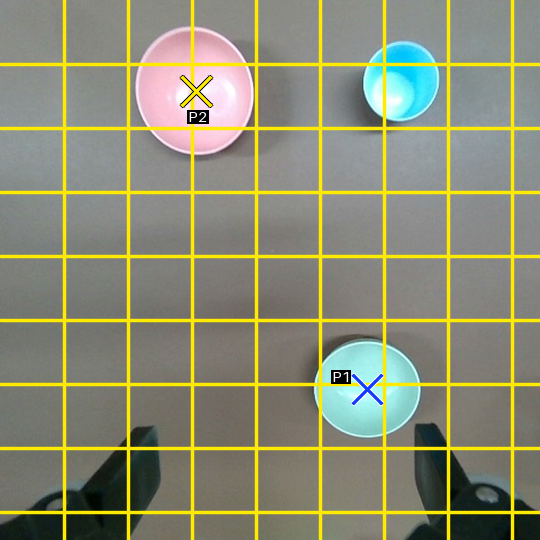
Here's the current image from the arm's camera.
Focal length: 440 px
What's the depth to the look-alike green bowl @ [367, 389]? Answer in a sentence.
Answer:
I'd estimate 60.7 centimeters.
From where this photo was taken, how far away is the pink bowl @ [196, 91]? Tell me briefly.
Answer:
Estimated at 52.7 centimeters.
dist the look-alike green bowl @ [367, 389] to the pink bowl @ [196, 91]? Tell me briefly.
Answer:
About 44.7 centimeters, straight-line.
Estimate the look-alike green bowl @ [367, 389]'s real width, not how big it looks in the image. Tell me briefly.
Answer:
13.7 centimeters wide.
